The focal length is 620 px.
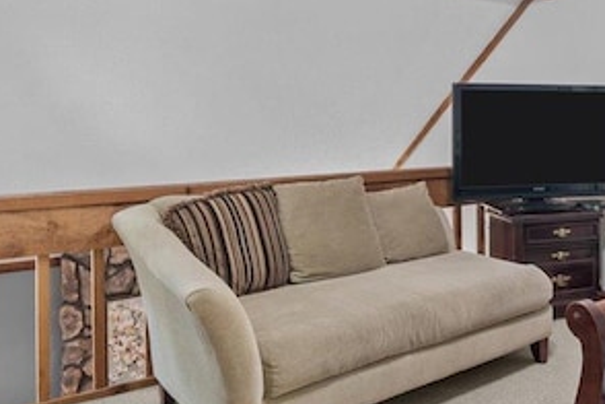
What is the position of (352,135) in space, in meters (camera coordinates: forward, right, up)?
(4.58, 0.38, 0.50)

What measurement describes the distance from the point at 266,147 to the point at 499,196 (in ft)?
5.36

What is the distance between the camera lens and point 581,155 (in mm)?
3636

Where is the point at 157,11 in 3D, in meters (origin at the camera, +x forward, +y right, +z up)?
(3.40, -0.74, 1.01)

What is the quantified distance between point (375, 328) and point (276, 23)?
6.72ft

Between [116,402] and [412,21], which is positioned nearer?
[116,402]

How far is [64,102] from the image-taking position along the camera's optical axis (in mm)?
3641

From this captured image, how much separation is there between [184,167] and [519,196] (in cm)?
215

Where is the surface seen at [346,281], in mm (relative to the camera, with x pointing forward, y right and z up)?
(2843, 213, -346)

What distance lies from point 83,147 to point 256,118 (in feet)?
3.24

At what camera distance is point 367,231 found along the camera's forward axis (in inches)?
122

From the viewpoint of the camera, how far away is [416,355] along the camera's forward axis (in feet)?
8.34

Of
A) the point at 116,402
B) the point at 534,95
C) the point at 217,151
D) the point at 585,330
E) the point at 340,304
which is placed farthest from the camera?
the point at 217,151

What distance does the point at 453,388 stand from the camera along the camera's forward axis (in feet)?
9.19

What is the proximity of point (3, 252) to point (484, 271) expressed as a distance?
2009mm

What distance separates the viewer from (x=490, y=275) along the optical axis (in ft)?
9.17

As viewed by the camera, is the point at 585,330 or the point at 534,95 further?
the point at 534,95

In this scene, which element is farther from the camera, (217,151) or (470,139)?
(217,151)

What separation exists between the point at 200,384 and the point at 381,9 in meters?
2.51

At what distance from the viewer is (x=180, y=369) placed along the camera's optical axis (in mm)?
2501

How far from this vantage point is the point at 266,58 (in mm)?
3851

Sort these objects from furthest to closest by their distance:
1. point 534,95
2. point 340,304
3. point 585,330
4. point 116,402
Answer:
point 534,95 → point 116,402 → point 340,304 → point 585,330

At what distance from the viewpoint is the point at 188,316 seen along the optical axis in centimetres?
223
